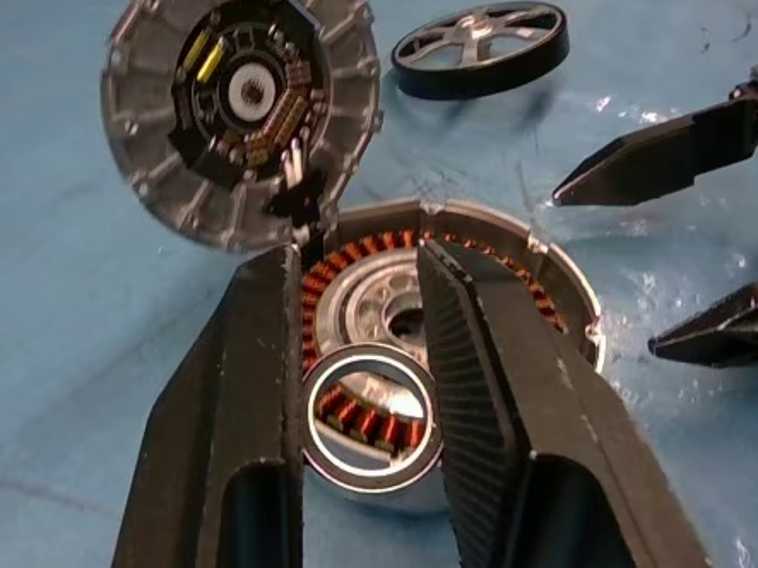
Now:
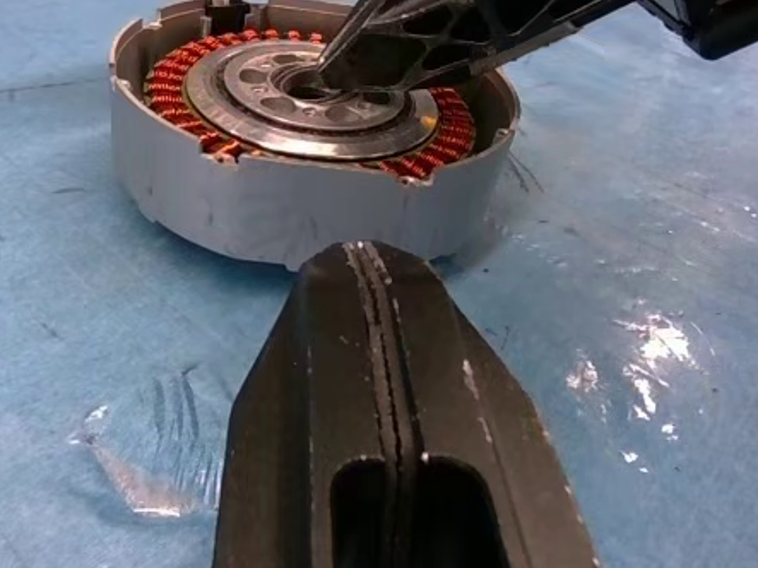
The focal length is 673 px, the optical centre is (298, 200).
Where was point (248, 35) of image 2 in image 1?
[334, 259]
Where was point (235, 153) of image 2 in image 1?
[399, 431]
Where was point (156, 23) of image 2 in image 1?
hidden
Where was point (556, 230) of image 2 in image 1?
[628, 355]
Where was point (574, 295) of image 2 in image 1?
[664, 427]
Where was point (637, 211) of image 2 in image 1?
[681, 307]
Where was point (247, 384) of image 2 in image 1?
on the gripper
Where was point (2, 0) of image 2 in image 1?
[61, 224]
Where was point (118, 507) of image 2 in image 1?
out of view
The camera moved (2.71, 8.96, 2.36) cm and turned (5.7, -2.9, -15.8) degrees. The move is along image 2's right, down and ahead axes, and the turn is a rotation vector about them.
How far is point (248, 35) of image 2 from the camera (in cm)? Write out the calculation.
In image 1: (334, 259)
Lens distortion: small
With the camera's turn undone = (334, 259) rotated by (-5.7, 2.9, 15.8) degrees = (342, 339)
Shift in y = 339 - 35 = 304 px
Pixels from centre = 339 - 200 = 139 px
Depth = (focal length · move down - pixels from centre · move ahead) / shift = (673 · 8.96 - 139 · 2.36) / 304 = (6030.08 - 328.04) / 304 = 5702.04 / 304 = 18.8 cm
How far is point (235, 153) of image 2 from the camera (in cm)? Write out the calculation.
In image 1: (399, 431)
Lens distortion: small
With the camera's turn undone = (399, 431) rotated by (-5.7, 2.9, 15.8) degrees = (359, 535)
Shift in y = 535 - 153 = 382 px
Pixels from centre = 535 - 200 = 335 px
Depth = (focal length · move down - pixels from centre · move ahead) / shift = (673 · 8.96 - 335 · 2.36) / 382 = (6030.08 - 790.6) / 382 = 5239.48 / 382 = 13.7 cm
